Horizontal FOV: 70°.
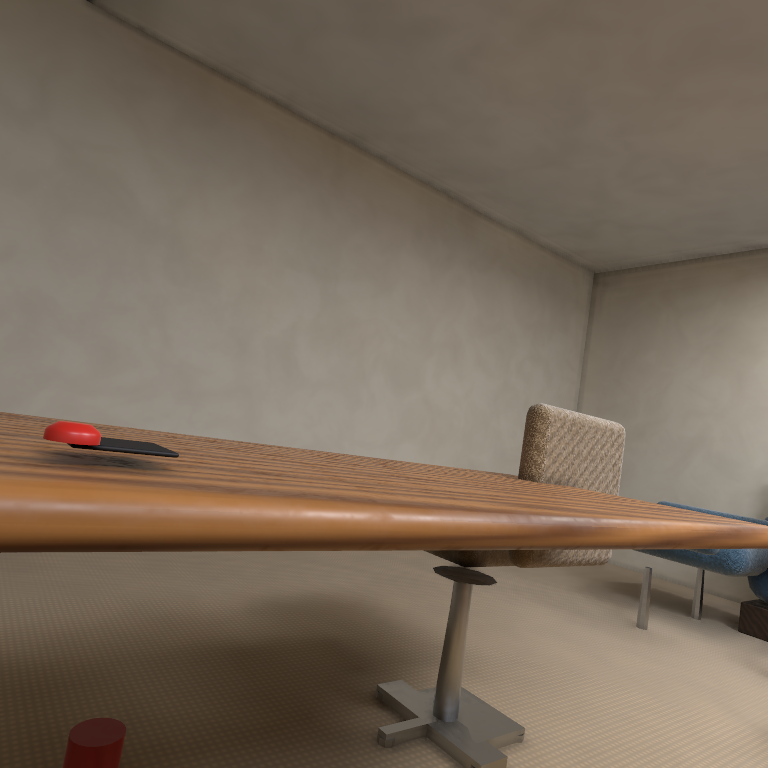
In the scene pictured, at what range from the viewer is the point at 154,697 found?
1555mm

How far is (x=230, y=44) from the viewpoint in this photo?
2970 millimetres

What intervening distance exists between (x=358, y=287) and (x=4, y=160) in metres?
2.09

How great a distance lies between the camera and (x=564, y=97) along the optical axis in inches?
116.88

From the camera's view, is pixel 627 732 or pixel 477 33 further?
pixel 477 33

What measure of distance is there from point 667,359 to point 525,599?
2766 millimetres

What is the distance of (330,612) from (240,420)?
135.5 centimetres

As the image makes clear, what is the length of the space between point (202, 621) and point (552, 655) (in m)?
1.49

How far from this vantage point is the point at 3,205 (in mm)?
2621

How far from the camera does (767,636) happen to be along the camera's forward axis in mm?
3158

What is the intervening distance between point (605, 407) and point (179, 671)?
4529 mm

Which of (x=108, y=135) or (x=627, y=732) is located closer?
(x=627, y=732)

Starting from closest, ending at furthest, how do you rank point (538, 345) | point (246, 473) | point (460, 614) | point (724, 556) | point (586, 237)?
point (246, 473), point (460, 614), point (724, 556), point (586, 237), point (538, 345)

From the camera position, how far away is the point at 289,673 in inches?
72.12

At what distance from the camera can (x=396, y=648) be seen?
2.19 m

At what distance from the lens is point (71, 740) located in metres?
1.12

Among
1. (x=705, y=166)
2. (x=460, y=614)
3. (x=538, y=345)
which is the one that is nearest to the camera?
(x=460, y=614)

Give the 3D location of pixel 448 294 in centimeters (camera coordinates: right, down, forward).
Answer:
(51.7, -71.7, 439.0)

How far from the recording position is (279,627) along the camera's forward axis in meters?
2.22

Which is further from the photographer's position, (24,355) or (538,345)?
(538,345)

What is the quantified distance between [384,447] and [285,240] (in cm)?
161.4

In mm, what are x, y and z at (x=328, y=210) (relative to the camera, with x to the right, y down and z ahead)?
(-375, -1172, 3702)

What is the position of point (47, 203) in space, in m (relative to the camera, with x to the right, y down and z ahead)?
(-1.675, -0.898, 2.728)
